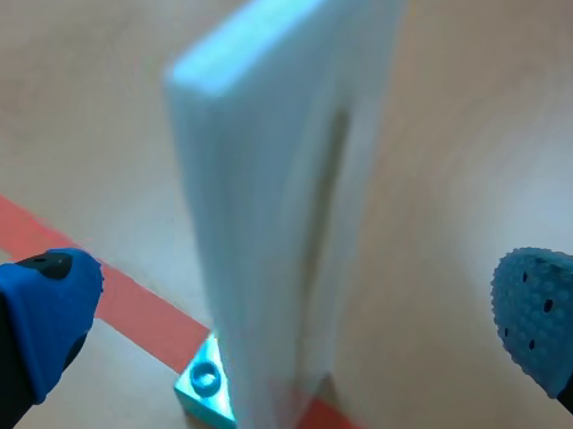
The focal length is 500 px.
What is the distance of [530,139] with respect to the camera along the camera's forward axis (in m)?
0.252

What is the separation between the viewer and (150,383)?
16.6cm

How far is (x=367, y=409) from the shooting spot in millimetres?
164

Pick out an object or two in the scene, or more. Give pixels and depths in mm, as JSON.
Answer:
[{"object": "small teal block", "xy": [207, 385], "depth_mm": 146}]

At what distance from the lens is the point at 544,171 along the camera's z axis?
0.781 ft

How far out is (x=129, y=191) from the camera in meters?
0.219

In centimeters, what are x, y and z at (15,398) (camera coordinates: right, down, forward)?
(-4.9, 3.3, 8.4)

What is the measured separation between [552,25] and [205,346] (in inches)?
11.49

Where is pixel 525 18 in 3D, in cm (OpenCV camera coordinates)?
(14.7, -12.1, 32.0)

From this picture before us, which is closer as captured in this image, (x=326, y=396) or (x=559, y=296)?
(x=559, y=296)

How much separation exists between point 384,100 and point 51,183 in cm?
17.0

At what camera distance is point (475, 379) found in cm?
17.3

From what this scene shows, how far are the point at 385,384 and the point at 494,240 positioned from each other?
82mm

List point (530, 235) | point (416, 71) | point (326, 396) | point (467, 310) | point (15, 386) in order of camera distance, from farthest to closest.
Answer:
point (416, 71)
point (530, 235)
point (467, 310)
point (326, 396)
point (15, 386)

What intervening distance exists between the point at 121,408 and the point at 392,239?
12.4 cm

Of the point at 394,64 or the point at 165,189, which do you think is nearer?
the point at 165,189

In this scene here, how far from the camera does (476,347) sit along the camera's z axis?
0.592 ft

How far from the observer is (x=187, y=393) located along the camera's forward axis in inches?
5.72
